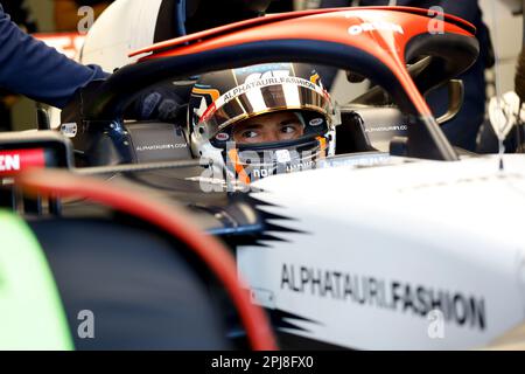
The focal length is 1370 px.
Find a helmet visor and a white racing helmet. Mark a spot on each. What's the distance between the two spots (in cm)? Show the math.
Helmet visor: at (261, 104), depth ≈ 243.5 cm
White racing helmet: at (261, 120), depth ≈ 251.8 cm
Offset across the image ≈ 2.5 cm
Depth offset = 251.8 - 243.5 = 8.3 cm
Total distance = sqrt(offset across the image^2 + depth offset^2) = sqrt(2.5^2 + 8.3^2) = 8.7 cm
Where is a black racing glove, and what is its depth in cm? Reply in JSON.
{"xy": [161, 103], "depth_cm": 278.5}
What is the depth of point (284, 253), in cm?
191.4
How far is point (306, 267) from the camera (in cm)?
189.3
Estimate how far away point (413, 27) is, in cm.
226.1
